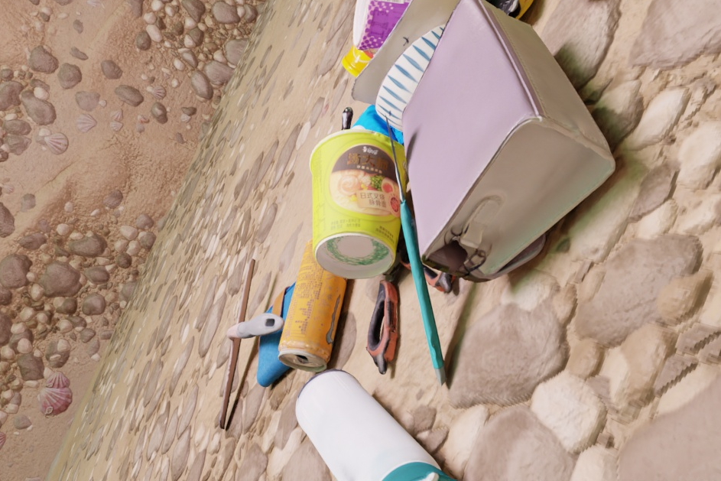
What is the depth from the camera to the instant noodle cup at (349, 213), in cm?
71.3
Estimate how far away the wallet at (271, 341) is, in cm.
87.9
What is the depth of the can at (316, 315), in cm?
79.5
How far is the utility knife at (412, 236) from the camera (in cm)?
56.6
